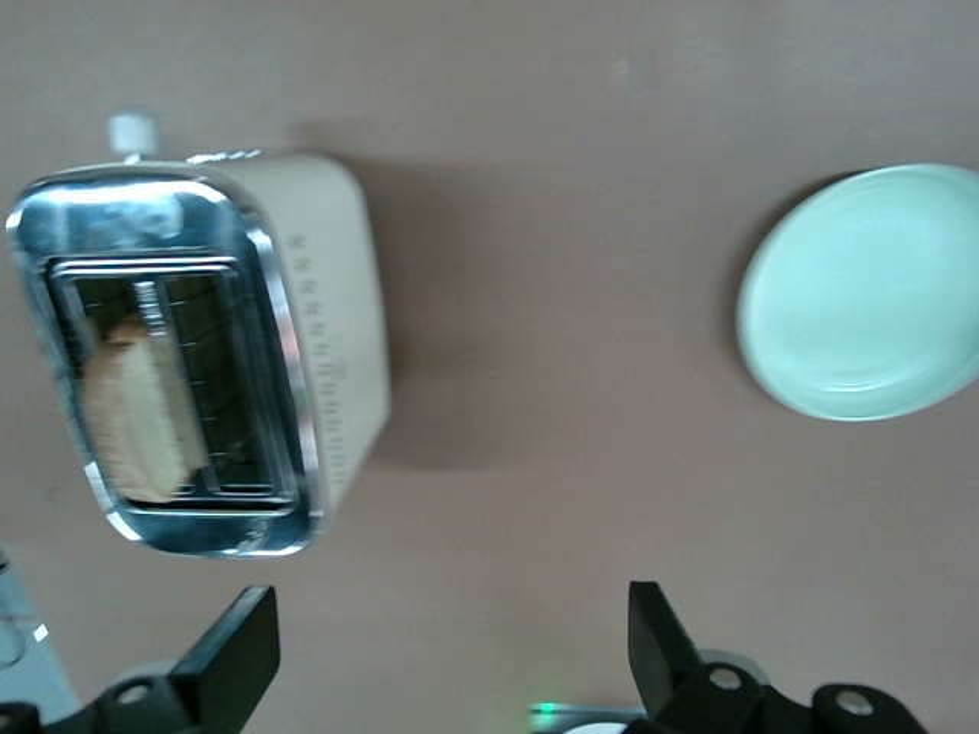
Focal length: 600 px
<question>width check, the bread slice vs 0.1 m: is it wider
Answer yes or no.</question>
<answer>no</answer>
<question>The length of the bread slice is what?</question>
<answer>0.103 m</answer>
